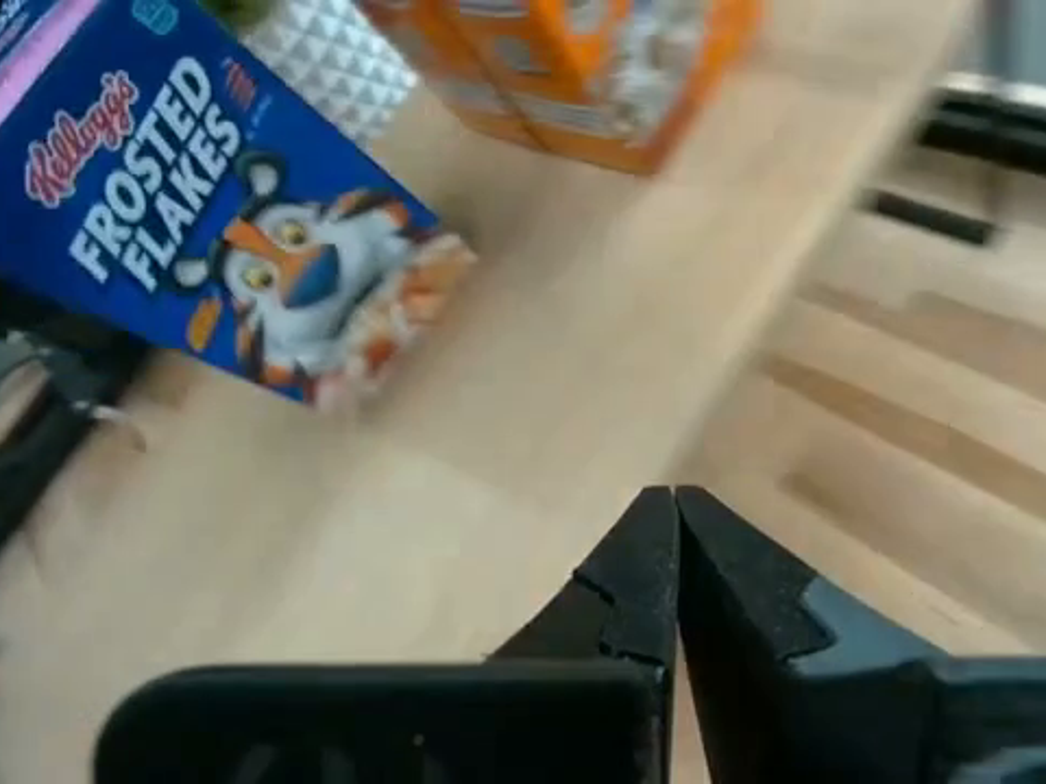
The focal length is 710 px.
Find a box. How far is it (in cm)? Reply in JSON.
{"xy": [136, 177], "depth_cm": 15.8}
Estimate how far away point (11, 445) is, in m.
0.601
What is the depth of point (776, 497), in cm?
31.7
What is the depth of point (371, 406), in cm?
23.5
